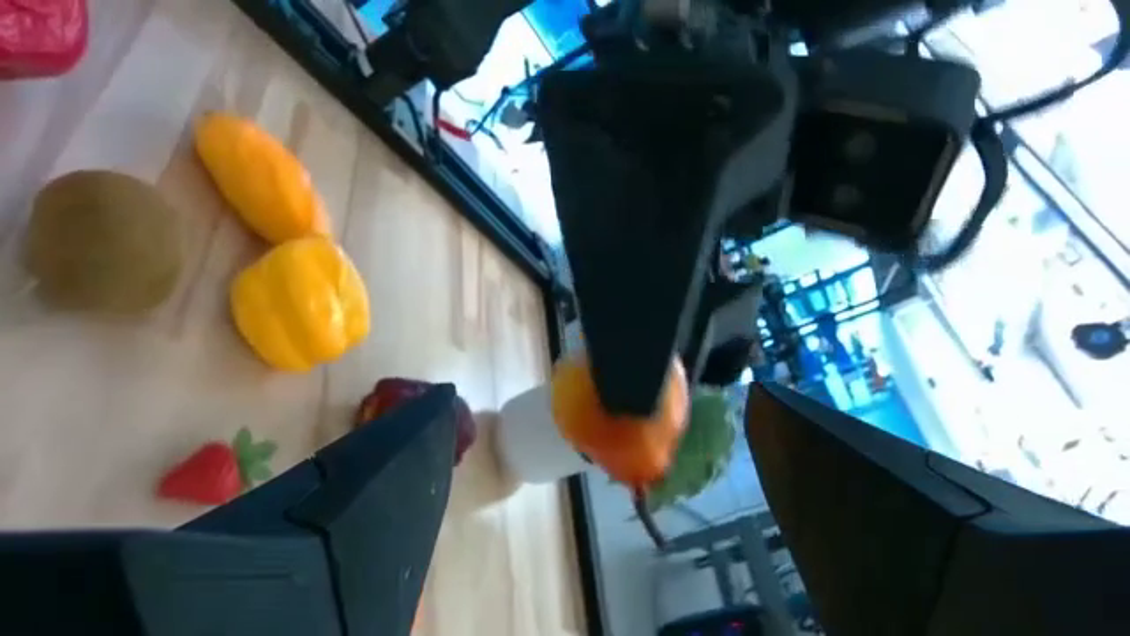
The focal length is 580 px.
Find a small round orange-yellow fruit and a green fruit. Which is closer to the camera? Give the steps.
Small round orange-yellow fruit: pixel (629, 444), depth ≈ 12.3 cm
Green fruit: pixel (103, 237), depth ≈ 26.4 cm
Depths: 12.3 < 26.4
Closer to the camera: small round orange-yellow fruit
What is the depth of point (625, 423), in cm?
12.0
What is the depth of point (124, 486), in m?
0.27
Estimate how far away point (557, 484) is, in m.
0.65
